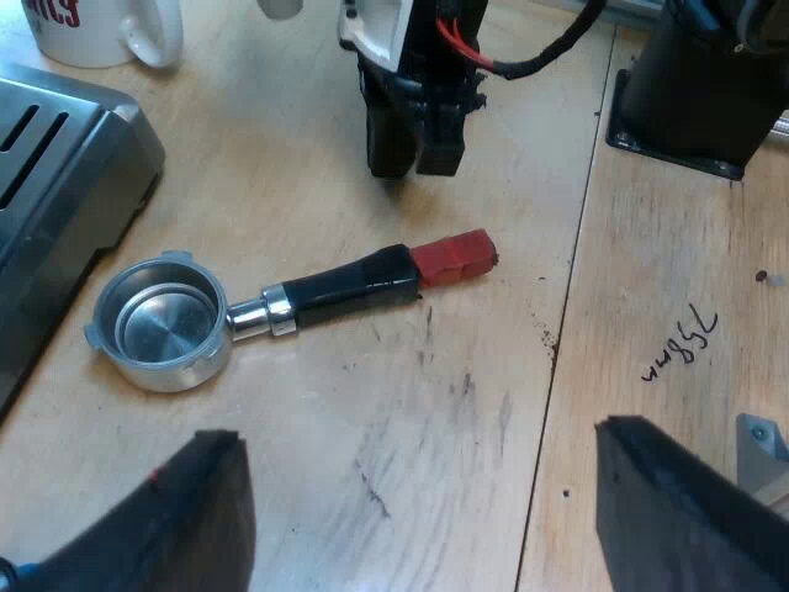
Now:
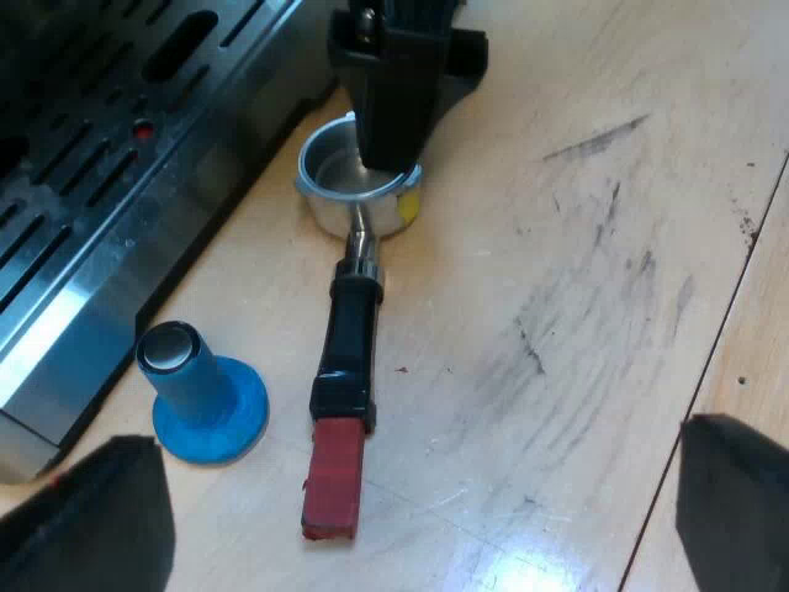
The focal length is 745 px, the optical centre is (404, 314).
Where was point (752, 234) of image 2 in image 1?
[553, 347]
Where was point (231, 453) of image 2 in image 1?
out of view
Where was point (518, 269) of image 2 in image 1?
[349, 408]
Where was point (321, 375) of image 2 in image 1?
hidden
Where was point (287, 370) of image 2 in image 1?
hidden
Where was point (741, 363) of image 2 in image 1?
[563, 476]
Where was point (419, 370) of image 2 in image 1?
[262, 536]
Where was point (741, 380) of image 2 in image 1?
[565, 493]
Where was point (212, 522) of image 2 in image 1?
out of view
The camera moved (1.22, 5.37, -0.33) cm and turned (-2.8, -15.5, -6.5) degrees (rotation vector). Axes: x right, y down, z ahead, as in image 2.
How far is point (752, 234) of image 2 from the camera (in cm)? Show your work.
In image 1: (553, 347)
Lens distortion: small
Without the rotation = (553, 347) rotated by (2.8, 15.5, 6.5) degrees = (776, 342)
Shift in y = 342 − 234 = 108 px
Pixels from centre = 342 − 314 = 28 px
Depth = (focal length × move down − pixels from centre × move ahead) ÷ shift = (745 × 5.37 − 28 × (-0.33)) ÷ 108 = (4000.65 − (-9.24)) ÷ 108 = 4009.89 ÷ 108 = 37.1 cm
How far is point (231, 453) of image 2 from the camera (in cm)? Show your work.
In image 1: out of view, so can't triangulate
Depth ≈ 32.6 cm
